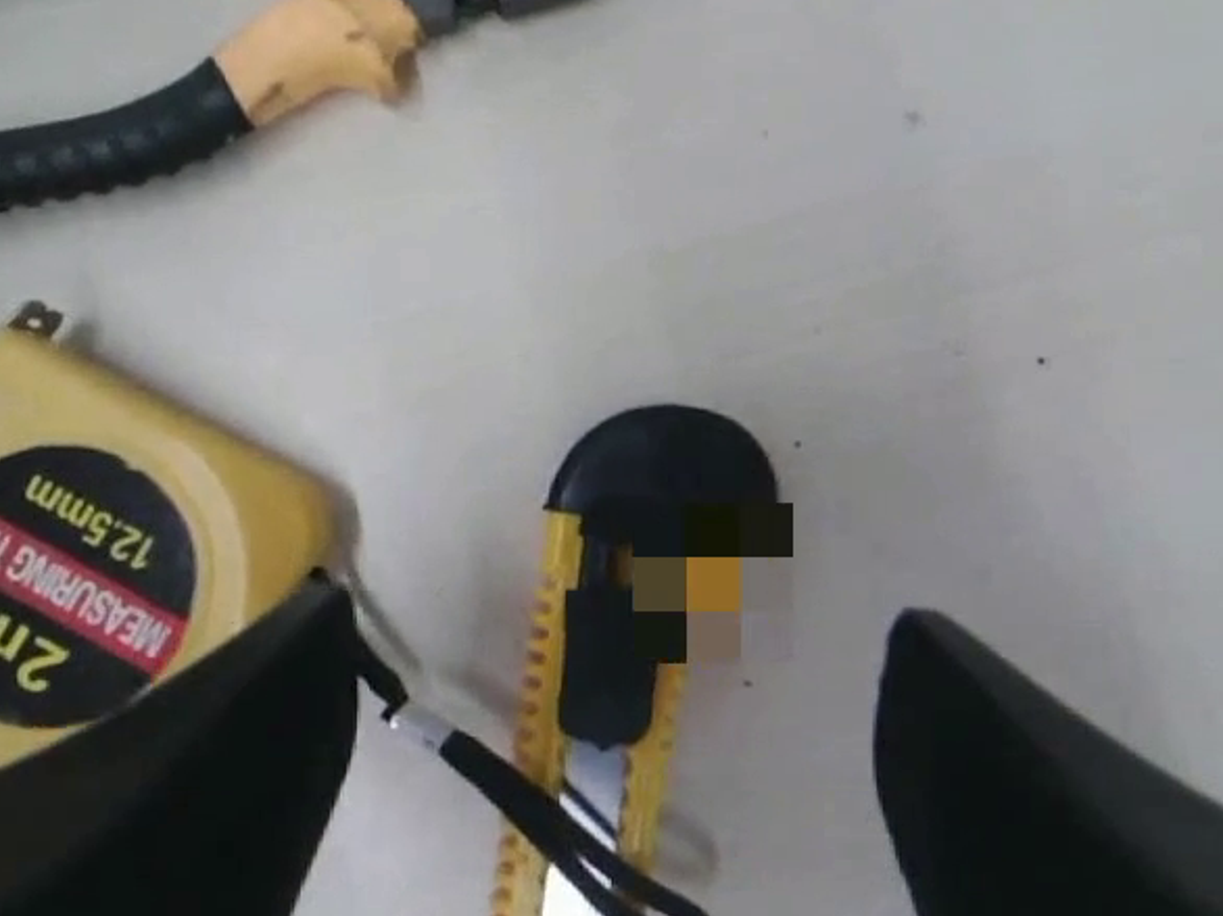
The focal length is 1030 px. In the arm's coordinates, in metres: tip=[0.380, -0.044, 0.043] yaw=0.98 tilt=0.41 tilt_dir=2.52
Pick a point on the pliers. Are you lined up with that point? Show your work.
Pliers: at (347, 30)
Spot straight below the gripper: (600, 643)
Offset right in the picture ≈ -0.043 m
Offset up in the picture ≈ 0.099 m
Picture right, in the arm's axes = (cos(yaw), sin(yaw)) = (cos(0.98), sin(0.98)) = (0.557, 0.830)
Picture up, in the arm's axes = (-sin(yaw), cos(yaw)) = (-0.830, 0.557)
Move = offset right × picture right + offset up × picture up = -0.043 × (0.557, 0.830) + 0.099 × (-0.830, 0.557) = (-0.106, 0.019) m
Target = tip + move = (0.380, -0.044) + (-0.106, 0.019) = (0.274, -0.025) m
Distance to move = √((-0.106)² + 0.019²) = 0.108 m
Lined up (within 0.02 m)? 0.108 ≥ 0.02, so no
